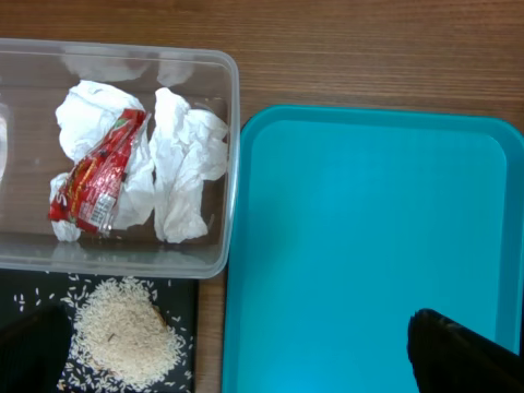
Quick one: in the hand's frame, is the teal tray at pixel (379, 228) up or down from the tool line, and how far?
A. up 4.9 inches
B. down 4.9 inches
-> B. down 4.9 inches
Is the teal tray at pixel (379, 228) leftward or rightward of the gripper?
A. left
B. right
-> B. right
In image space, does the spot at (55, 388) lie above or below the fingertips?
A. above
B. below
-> B. below
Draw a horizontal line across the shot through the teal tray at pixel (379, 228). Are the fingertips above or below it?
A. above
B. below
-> B. below
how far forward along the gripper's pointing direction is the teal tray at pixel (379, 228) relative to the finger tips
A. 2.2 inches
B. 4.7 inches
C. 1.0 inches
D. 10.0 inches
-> D. 10.0 inches
